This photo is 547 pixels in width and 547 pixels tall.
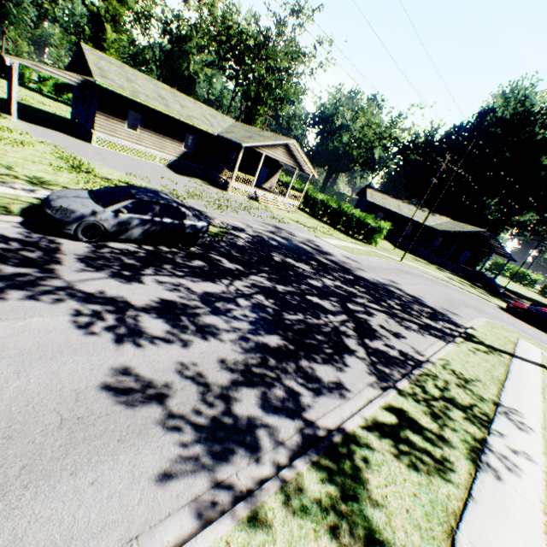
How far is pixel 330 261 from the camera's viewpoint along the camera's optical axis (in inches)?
674

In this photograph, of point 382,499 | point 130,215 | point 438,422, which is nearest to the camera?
point 382,499

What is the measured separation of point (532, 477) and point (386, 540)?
483cm

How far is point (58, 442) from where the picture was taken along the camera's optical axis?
3.43 meters

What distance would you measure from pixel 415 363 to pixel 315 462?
6.20m

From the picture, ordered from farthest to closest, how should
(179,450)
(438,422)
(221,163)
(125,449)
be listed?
(221,163)
(438,422)
(179,450)
(125,449)

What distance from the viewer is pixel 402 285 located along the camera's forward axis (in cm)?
1856

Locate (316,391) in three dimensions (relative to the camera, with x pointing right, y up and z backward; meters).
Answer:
(0.96, -2.61, -6.07)

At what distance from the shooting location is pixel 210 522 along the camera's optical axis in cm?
330

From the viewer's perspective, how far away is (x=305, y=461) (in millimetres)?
4328

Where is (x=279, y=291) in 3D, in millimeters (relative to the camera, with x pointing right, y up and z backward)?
(237, -648, -10109)

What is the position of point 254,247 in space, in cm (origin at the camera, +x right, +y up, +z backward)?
(-96, 130, -1369)

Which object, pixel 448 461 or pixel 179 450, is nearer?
pixel 179 450

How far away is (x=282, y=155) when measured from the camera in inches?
1086

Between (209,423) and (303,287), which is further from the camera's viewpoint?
(303,287)

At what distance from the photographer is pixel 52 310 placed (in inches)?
207

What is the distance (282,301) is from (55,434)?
22.3 ft

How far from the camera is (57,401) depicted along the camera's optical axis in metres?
3.85

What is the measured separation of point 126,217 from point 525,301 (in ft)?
174

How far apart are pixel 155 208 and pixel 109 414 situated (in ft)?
21.8

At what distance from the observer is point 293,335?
25.4ft

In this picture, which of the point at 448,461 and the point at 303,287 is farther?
the point at 303,287

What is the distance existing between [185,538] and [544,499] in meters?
7.16
